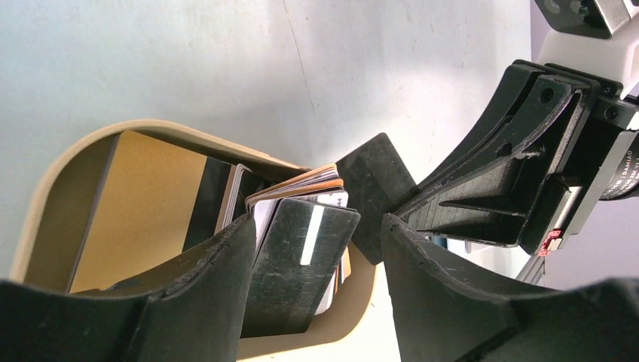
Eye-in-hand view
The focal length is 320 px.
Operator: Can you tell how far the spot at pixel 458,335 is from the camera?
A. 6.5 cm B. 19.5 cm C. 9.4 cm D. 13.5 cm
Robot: A
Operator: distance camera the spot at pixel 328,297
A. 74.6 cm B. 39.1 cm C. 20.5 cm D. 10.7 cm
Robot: C
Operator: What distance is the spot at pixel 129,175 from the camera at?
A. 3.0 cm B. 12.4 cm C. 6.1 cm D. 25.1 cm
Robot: B
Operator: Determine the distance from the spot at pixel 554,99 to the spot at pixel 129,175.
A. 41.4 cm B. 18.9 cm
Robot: B
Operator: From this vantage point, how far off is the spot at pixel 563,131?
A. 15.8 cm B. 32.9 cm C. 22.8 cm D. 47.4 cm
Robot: A
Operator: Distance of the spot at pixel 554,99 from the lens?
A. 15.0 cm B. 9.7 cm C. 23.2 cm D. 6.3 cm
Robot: A
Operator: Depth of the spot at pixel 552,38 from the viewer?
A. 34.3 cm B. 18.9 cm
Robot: B
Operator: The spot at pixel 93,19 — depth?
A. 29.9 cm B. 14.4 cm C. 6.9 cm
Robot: B
